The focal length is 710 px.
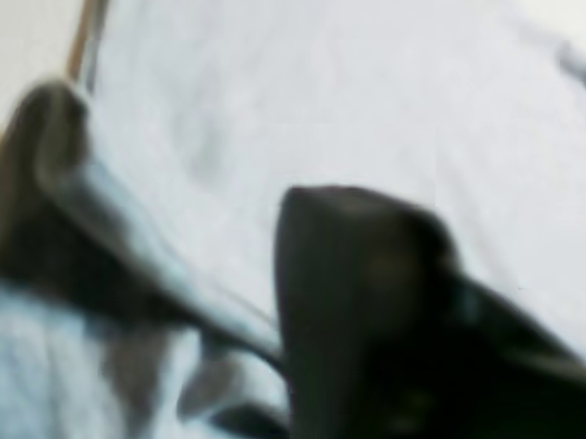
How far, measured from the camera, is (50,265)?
16.2 cm

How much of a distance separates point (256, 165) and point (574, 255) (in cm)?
21.1

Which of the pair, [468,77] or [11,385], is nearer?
[11,385]

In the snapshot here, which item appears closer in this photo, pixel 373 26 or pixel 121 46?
pixel 121 46

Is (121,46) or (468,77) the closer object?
(121,46)

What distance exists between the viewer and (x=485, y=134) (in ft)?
1.207

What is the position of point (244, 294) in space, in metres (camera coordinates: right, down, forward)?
(-0.015, 0.022, 0.206)

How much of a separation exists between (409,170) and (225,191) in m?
0.108

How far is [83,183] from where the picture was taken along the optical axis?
0.174 m

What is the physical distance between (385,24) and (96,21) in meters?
0.167

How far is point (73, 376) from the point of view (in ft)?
0.515

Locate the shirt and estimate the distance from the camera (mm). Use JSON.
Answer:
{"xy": [374, 51], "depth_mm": 325}

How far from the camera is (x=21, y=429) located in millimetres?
142

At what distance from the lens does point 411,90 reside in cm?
33.5

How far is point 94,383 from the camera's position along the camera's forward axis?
160mm

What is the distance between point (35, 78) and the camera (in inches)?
7.24

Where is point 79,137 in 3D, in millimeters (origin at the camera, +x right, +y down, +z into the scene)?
(-56, -22, 180)

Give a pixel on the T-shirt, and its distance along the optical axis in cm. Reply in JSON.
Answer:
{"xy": [114, 218], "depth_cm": 17.8}

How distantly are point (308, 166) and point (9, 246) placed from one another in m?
0.123
